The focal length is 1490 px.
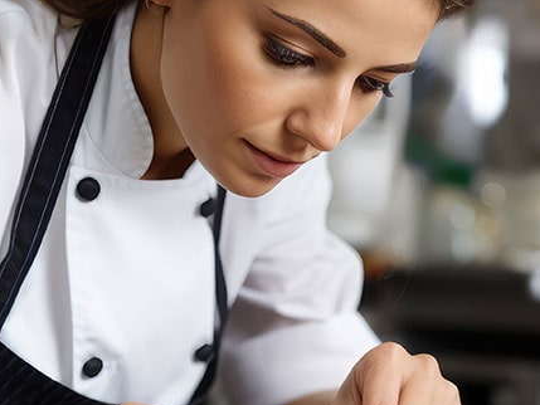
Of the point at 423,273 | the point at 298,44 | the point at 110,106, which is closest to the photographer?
the point at 298,44

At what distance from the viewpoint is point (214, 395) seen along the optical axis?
3754 mm

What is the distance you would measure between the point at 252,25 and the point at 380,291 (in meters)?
3.33

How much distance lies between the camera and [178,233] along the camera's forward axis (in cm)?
168

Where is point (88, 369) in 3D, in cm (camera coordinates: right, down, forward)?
(-19, 18, 159)

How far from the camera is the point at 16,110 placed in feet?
4.95

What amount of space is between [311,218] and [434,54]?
142 inches

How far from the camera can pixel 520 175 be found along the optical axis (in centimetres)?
548

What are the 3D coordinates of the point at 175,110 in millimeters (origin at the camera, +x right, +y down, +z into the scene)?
(-92, -90, 1459)

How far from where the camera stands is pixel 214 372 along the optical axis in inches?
72.6

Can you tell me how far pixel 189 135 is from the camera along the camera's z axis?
145cm

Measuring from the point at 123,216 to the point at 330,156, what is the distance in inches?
130

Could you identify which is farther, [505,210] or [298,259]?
[505,210]

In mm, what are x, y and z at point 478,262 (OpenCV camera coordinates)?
(726, 208, 5153)

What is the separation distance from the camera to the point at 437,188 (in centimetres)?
550

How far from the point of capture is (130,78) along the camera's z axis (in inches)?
63.0

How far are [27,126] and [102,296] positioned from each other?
0.20 metres

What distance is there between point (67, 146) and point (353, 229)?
11.3ft

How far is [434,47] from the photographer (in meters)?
5.35

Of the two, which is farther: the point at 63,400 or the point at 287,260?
the point at 287,260

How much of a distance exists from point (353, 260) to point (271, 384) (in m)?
0.20

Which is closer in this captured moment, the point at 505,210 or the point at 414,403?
the point at 414,403

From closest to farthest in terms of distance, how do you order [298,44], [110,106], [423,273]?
1. [298,44]
2. [110,106]
3. [423,273]
